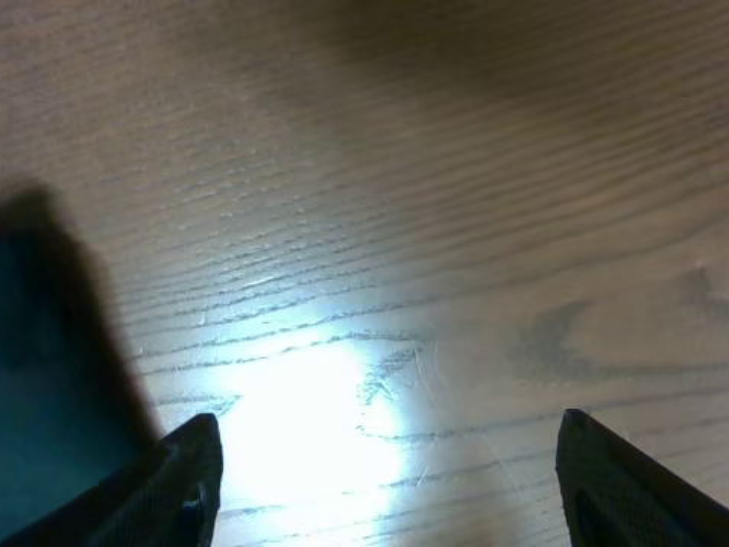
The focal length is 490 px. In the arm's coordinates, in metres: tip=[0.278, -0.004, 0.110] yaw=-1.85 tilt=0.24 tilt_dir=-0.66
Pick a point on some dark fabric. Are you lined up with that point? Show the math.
Dark fabric: pixel (20, 430)
Going straight down, the gripper lands at: (361, 294)
Offset right in the image ~ -0.148 m
Offset up in the image ~ -0.058 m
Image right, in the arm's axes = (cos(yaw), sin(yaw)) = (cos(-1.85), sin(-1.85)) = (-0.276, -0.961)
Image up, in the arm's axes = (-sin(yaw), cos(yaw)) = (0.961, -0.276)
Move = offset right * image right + offset up * image up = -0.148 * (-0.276, -0.961) + (-0.058) * (0.961, -0.276) = (-0.015, 0.158) m
Target = tip + move = (0.278, -0.004) + (-0.015, 0.158) = (0.263, 0.154) m
Distance to move = sqrt((-0.015)**2 + 0.158**2) = 0.159 m
Lined up (within 0.02 m)? 0.159 >= 0.02, so no
